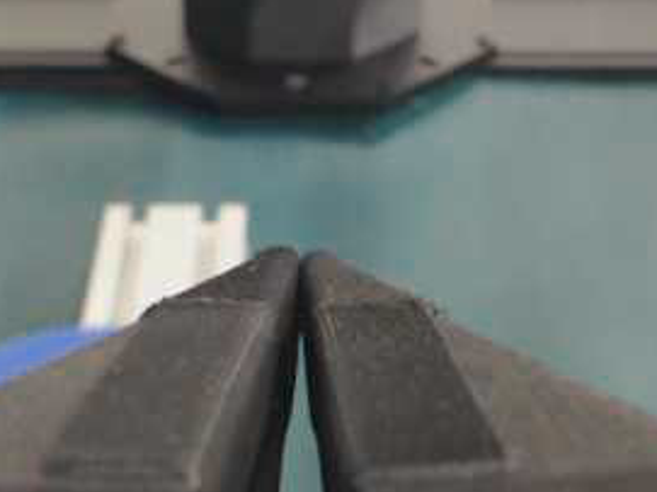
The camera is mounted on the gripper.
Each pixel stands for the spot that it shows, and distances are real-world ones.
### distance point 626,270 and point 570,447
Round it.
60 centimetres

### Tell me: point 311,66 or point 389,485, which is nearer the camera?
point 389,485

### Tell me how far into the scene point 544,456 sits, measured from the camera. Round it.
10 centimetres

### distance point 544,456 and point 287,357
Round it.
5 centimetres

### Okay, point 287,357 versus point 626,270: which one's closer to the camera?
point 287,357

